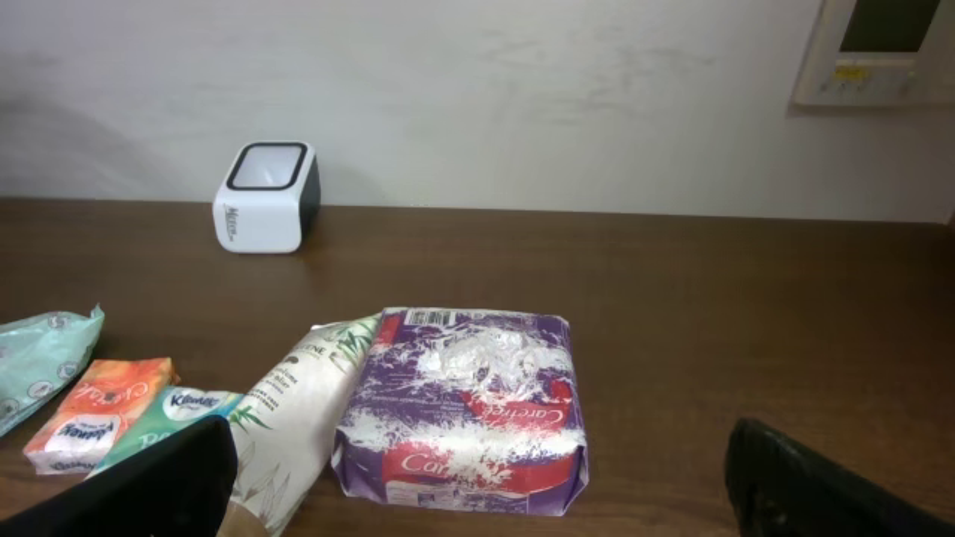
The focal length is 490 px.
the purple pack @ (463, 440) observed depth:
9 inches
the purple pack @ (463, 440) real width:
5 inches
